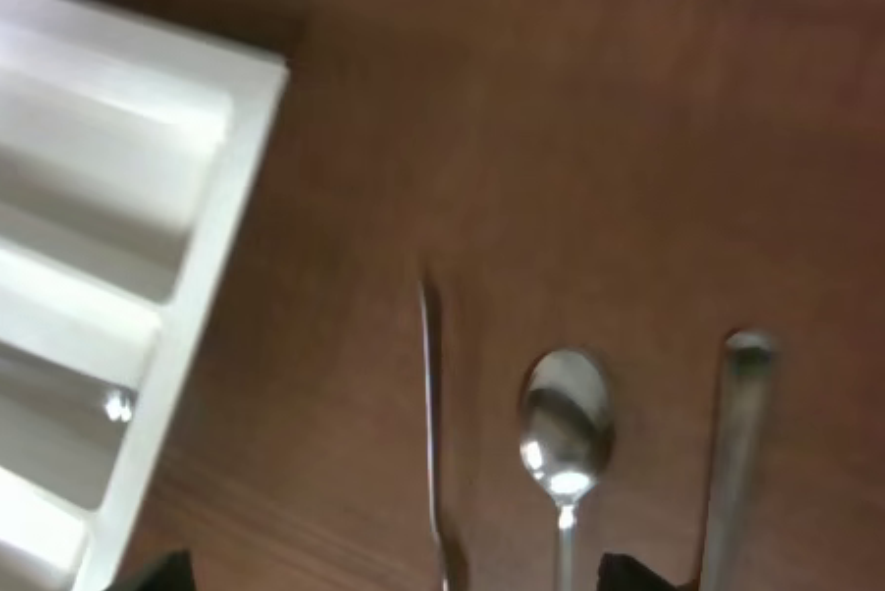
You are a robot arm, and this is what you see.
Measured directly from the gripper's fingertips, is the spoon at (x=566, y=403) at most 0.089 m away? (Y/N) N
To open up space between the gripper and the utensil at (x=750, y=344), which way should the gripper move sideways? left
